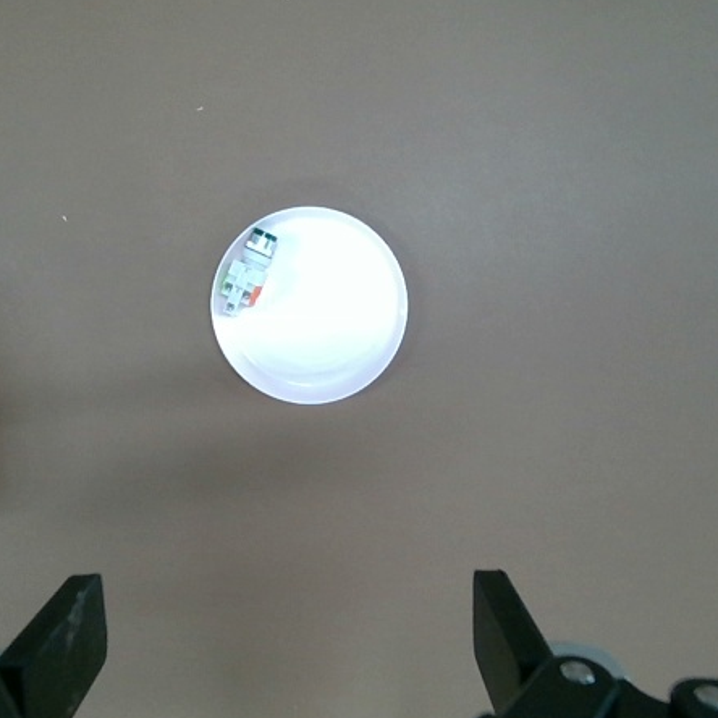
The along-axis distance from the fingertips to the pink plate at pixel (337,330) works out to 443 mm.
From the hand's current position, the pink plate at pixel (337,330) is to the right.
